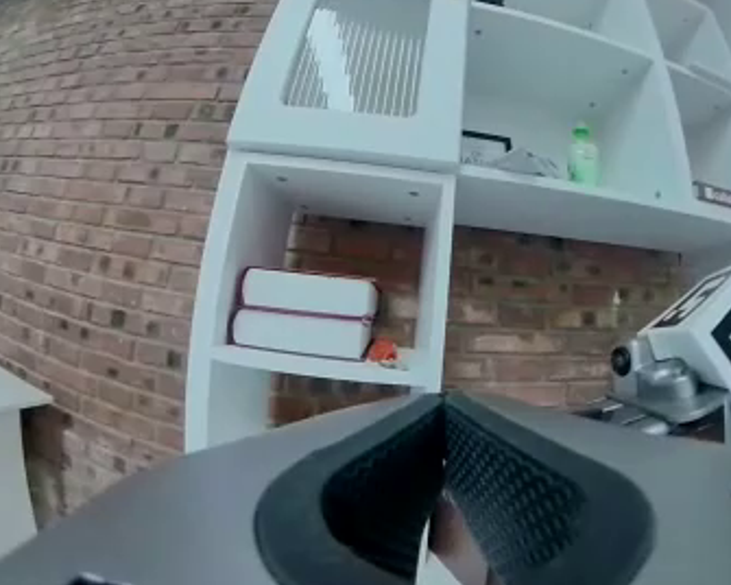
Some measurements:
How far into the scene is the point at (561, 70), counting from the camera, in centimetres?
48.1 centimetres
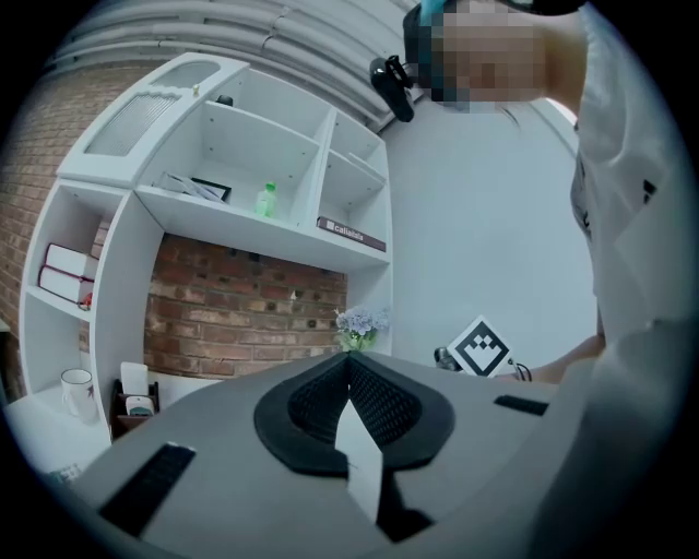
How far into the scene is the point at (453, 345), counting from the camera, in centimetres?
16.2 centimetres
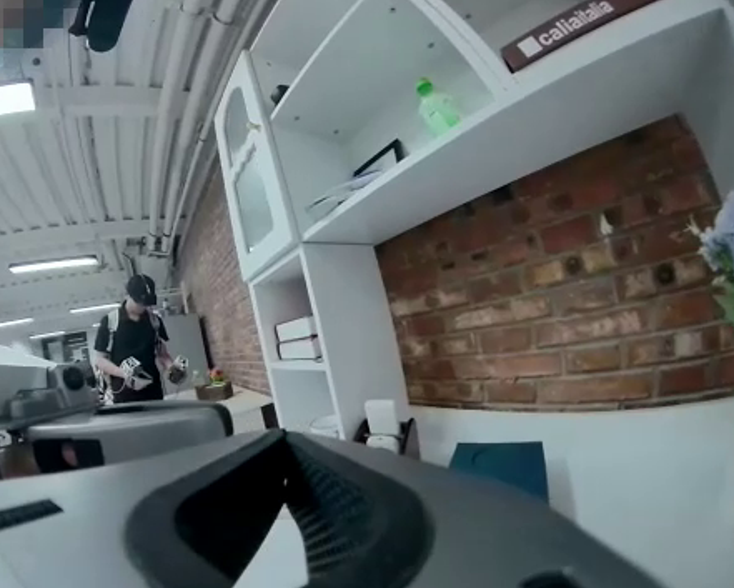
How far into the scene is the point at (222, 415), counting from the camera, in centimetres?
10.0 centimetres
